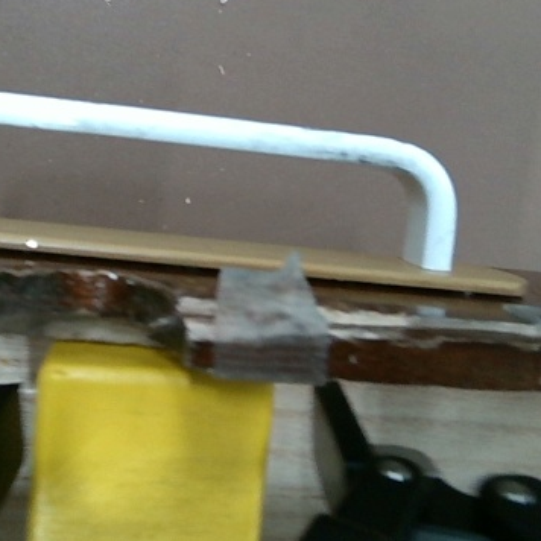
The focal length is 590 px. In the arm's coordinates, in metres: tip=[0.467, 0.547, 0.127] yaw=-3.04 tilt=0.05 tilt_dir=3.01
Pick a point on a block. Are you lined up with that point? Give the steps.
Block: pixel (149, 442)
Spot straight below the gripper: (167, 400)
Error right in the image ≈ -0.004 m
Error up in the image ≈ 0.011 m (measured parallel to the ground, though from here the point appears below the landing spot)
Image right, in the arm's axes = (cos(yaw), sin(yaw)) = (cos(-3.04), sin(-3.04)) = (-0.995, -0.101)
Image up, in the arm's axes = (-sin(yaw), cos(yaw)) = (0.101, -0.995)
Move = error right × image right + error up × image up = -0.004 × (-0.995, -0.101) + 0.011 × (0.101, -0.995) = (0.005, -0.011) m
New position = tip + move = (0.467, 0.547) + (0.005, -0.011) = (0.472, 0.536) m
Distance to move = √(0.005² + (-0.011)²) = 0.012 m
Lined up (within 0.02 m)? 0.012 < 0.02, so yes
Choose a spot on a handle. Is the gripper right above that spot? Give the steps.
Handle: pixel (96, 123)
Spot straight below the gripper: (167, 400)
Error right in the image ≈ -0.014 m
Error up in the image ≈ 0.077 m
Image right, in the arm's axes = (cos(yaw), sin(yaw)) = (cos(-3.04), sin(-3.04)) = (-0.995, -0.101)
Image up, in the arm's axes = (-sin(yaw), cos(yaw)) = (0.101, -0.995)
Move = error right × image right + error up × image up = -0.014 × (-0.995, -0.101) + 0.077 × (0.101, -0.995) = (0.022, -0.075) m
New position = tip + move = (0.467, 0.547) + (0.022, -0.075) = (0.489, 0.472) m
Distance to move = √(0.022² + (-0.075)²) = 0.078 m
Lined up (within 0.02 m)? 0.078 ≥ 0.02, so no
